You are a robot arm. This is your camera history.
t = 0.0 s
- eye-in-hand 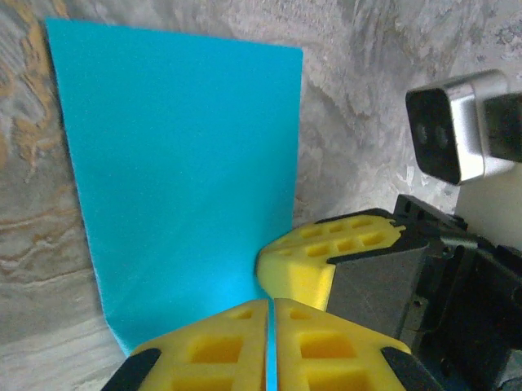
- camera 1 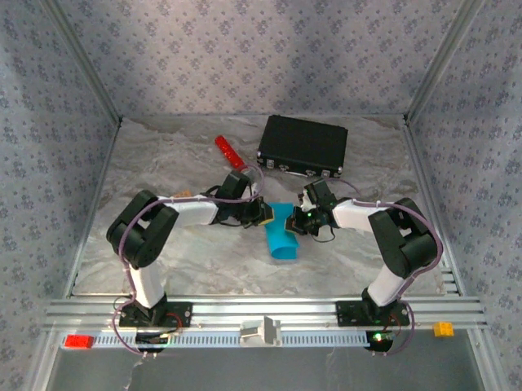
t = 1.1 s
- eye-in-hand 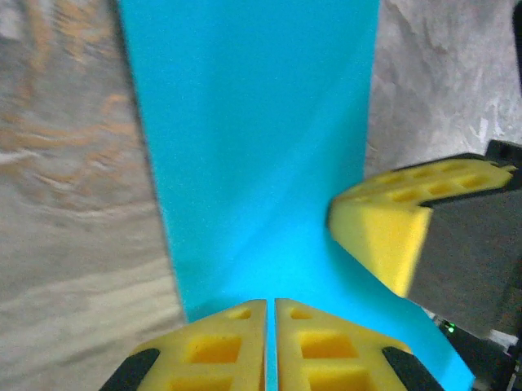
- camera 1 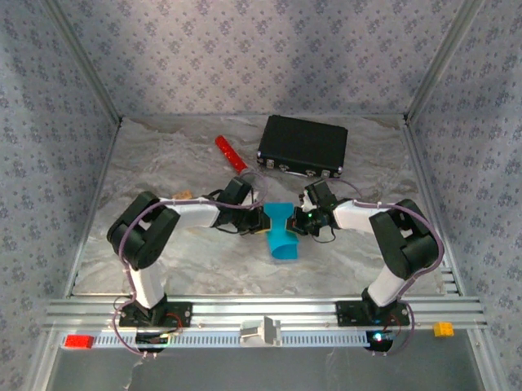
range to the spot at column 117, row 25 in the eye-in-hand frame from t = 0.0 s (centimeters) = 7.8
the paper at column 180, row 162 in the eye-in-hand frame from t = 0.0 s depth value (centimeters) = 10.2
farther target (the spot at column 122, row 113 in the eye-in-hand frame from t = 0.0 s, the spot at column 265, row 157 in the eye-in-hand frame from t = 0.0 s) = spot at column 265, row 157 in the eye-in-hand frame from t = 0.0 s
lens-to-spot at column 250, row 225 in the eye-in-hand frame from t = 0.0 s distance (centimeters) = 13.9
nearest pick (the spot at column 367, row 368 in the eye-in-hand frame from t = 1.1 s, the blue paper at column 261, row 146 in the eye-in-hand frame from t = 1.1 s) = spot at column 367, row 368 in the eye-in-hand frame from t = 1.1 s
